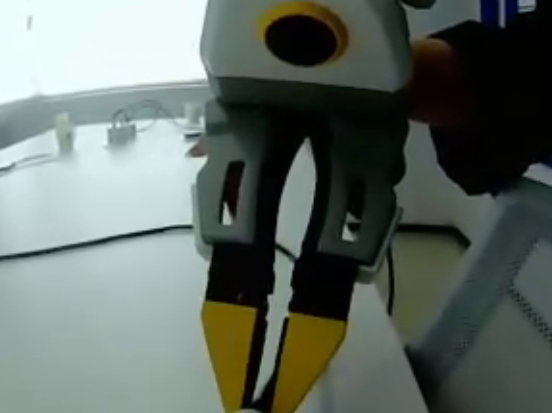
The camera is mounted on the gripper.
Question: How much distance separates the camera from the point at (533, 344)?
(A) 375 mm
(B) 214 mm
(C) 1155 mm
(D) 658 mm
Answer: B

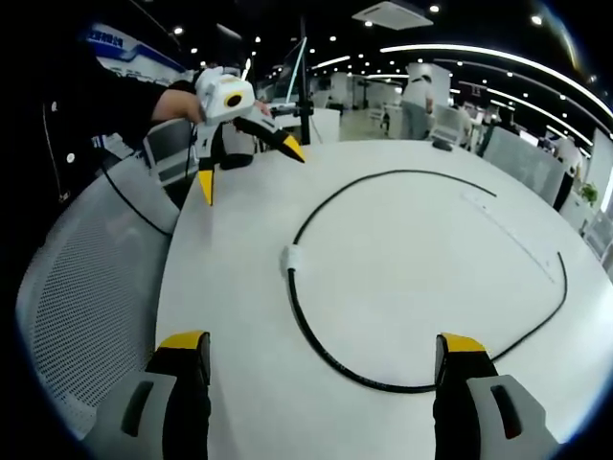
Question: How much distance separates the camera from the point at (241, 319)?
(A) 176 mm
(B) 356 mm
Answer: A

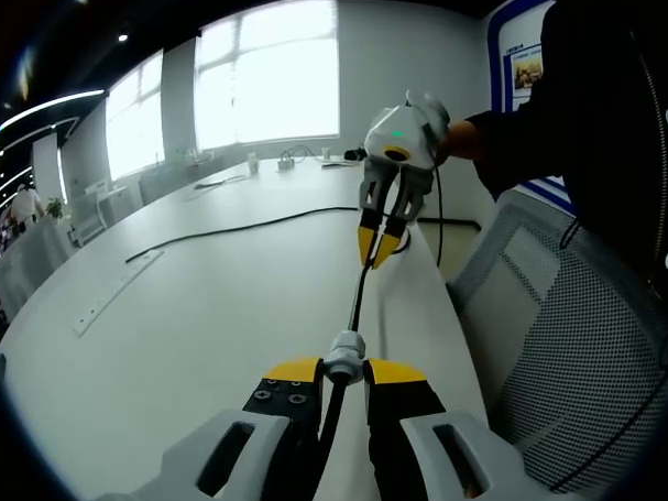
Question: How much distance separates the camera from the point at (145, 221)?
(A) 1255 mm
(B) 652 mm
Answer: B

